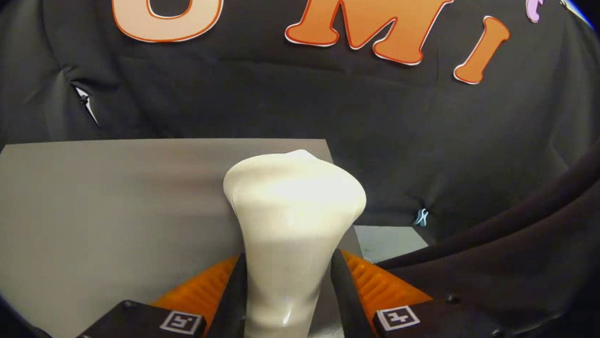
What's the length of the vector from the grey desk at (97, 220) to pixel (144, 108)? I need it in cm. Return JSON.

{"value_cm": 61.9}

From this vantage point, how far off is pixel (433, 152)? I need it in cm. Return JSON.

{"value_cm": 75.8}

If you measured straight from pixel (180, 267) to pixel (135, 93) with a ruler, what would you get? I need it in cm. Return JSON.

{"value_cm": 68.2}

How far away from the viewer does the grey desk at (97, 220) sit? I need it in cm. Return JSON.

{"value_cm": 14.9}

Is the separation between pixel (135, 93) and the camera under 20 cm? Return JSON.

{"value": false}

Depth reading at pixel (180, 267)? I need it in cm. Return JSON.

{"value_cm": 14.7}

